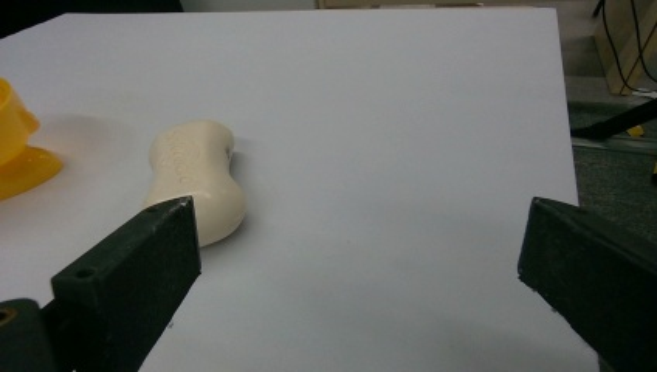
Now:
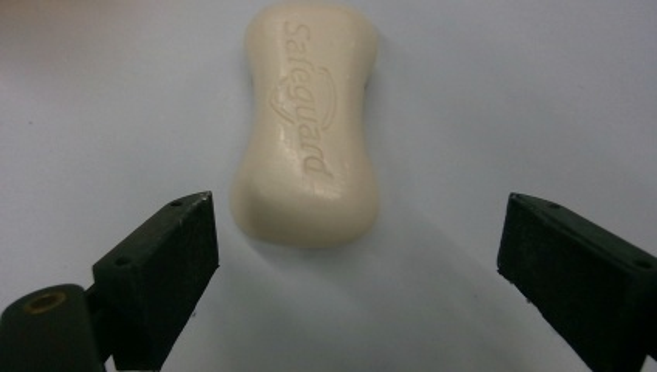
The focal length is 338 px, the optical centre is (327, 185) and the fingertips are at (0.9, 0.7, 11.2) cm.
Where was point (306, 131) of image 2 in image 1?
[180, 168]
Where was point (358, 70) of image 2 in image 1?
[214, 138]
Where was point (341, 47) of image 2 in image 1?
[202, 131]
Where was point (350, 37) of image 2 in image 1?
[207, 126]
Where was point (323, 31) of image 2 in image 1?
[189, 129]
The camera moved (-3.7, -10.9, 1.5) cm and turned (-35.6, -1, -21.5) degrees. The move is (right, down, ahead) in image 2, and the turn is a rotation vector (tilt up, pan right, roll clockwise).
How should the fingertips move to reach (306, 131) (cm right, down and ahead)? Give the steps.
In image 1: (180, 168)
Lens distortion: small
With the camera's turn undone = (180, 168) rotated by (35.6, 1, 21.5) degrees = (209, -157)
Parallax in y = -157 - 131 = -288 px
Pixels from centre = -157 - 185 = -342 px
Depth = (focal length × move down - pixels from centre × move ahead) / parallax = (338 × (-10.9) - (-342) × 1.5) / (-288) = (-3684.2 - (-513)) / (-288) = -3171.2 / (-288) = 11.0 cm
Right of the camera = (x - centre x) × depth / focal length = (306 - 327) × 11.0 / 338 = -0.7 cm
Down from the camera = (y - centre y) × depth / focal length = (131 - 185) × 11.0 / 338 = -1.8 cm
From the fingertips = (right, down, depth) - fingertips = (-0.7, -1.8, 11.0) - (0.9, 0.7, 11.2) = (-1.6, -2.5, -0.2) cm
Between the fingers? no
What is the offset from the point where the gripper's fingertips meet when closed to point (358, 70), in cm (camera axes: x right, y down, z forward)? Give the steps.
In image 1: (214, 138)
Lens distortion: small
With the camera's turn undone = (214, 138) rotated by (35.6, 1, 21.5) degrees = (261, -192)
Parallax in y = -192 - 70 = -262 px
Pixels from centre = -192 - 185 = -377 px
Depth = (focal length × move down - pixels from centre × move ahead) / parallax = (338 × (-10.9) - (-377) × 1.5) / (-262) = (-3684.2 - (-565.5)) / (-262) = -3118.7 / (-262) = 11.9 cm
Right of the camera = (x - centre x) × depth / focal length = (358 - 327) × 11.9 / 338 = 1.1 cm
Down from the camera = (y - centre y) × depth / focal length = (70 - 185) × 11.9 / 338 = -4.0 cm
From the fingertips = (right, down, depth) - fingertips = (1.1, -4.0, 11.9) - (0.9, 0.7, 11.2) = (0.2, -4.7, 0.7) cm
Between the fingers? no
